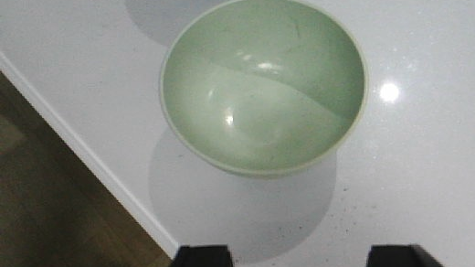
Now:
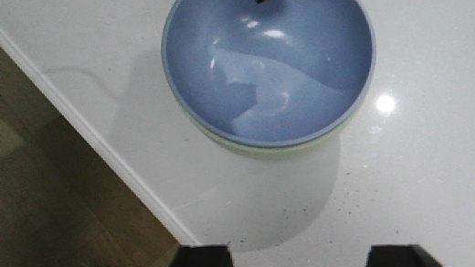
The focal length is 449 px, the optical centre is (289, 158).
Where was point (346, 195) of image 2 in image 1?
[343, 212]
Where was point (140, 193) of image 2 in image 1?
[133, 212]
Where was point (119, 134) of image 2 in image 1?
[111, 151]
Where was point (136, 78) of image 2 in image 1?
[128, 91]
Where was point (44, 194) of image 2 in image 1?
[45, 190]
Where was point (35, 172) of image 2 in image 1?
[36, 168]
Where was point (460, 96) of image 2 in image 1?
[461, 107]
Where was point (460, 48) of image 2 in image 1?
[462, 56]
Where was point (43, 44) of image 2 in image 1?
[33, 56]
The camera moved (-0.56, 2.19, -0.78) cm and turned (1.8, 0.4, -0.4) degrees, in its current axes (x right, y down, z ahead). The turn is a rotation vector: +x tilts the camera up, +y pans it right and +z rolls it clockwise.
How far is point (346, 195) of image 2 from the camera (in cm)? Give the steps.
Same point in image 1: (343, 212)
Lens distortion: small
Corrected for the turn = (343, 212) rotated by (-1.8, -0.4, 0.4) degrees = (340, 227)
Parallax in y = 227 - 195 = 32 px
Pixels from centre = 227 - 158 = 69 px
Depth = (focal length · move down - pixels from centre · move ahead) / parallax = (449 · 2.19 - 69 · (-0.78)) / 32 = (983.31 - (-53.82)) / 32 = 1037.13 / 32 = 32.4 cm
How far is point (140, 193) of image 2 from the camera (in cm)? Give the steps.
Same point in image 1: (133, 212)
Lens distortion: small
Corrected for the turn = (133, 212) rotated by (-1.8, -0.4, 0.4) degrees = (128, 225)
Parallax in y = 225 - 193 = 32 px
Pixels from centre = 225 - 158 = 67 px
Depth = (focal length · move down - pixels from centre · move ahead) / parallax = (449 · 2.19 - 67 · (-0.78)) / 32 = (983.31 - (-52.26)) / 32 = 1035.57 / 32 = 32.4 cm
